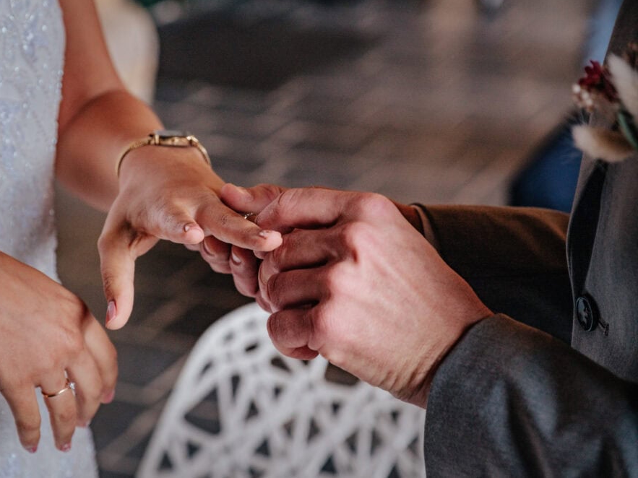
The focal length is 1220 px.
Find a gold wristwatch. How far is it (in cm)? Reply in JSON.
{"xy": [165, 141], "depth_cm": 85.5}
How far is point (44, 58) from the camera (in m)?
0.833
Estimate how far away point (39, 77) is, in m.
0.833
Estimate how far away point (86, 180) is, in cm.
89.6
